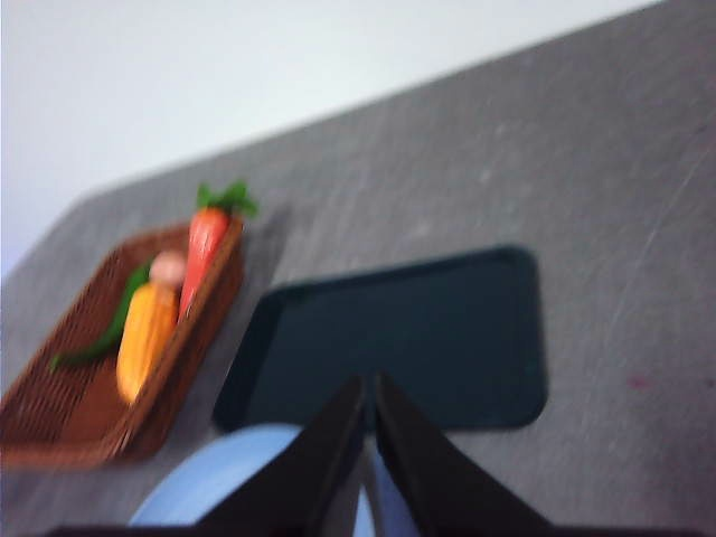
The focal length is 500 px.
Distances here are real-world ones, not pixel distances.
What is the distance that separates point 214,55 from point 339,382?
0.591 meters

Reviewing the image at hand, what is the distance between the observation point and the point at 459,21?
2.191 feet

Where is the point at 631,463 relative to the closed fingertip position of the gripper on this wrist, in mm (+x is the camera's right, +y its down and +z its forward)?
(142, 77, 151)

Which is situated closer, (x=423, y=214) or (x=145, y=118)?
(x=423, y=214)

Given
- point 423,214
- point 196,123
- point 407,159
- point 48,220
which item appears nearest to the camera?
point 423,214

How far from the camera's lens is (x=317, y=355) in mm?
428

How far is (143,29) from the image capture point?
2.479 ft

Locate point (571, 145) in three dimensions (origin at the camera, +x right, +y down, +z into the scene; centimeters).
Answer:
(19.6, -11.6, 48.7)

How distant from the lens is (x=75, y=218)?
94.8cm

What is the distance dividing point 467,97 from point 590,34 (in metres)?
0.165

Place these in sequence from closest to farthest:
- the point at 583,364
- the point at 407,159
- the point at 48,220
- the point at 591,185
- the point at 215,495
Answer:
the point at 583,364 → the point at 215,495 → the point at 591,185 → the point at 407,159 → the point at 48,220

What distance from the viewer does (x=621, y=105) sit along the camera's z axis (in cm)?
49.8

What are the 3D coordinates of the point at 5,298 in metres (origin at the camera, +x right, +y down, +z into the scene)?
(-0.582, 0.050, 0.813)

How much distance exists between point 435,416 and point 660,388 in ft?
0.445

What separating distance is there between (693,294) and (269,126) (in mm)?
681

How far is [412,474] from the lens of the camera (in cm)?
7.5

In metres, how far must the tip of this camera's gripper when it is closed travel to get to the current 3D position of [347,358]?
0.290

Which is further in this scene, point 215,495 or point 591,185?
point 591,185

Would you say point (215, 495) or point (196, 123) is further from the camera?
point (196, 123)

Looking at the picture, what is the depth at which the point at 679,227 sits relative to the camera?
0.369 m

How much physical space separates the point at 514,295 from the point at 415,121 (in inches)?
13.78

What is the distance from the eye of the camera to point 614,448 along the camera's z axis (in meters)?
0.283

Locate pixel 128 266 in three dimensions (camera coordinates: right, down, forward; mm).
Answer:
(-286, 0, 608)

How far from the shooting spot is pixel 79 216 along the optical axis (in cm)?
94.6

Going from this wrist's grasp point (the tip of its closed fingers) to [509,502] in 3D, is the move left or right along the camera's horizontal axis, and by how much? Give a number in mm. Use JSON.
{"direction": "right", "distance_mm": 18}

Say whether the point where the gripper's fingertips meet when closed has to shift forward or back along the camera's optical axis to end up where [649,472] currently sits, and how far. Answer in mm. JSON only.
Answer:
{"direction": "forward", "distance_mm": 145}

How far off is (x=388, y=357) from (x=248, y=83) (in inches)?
22.47
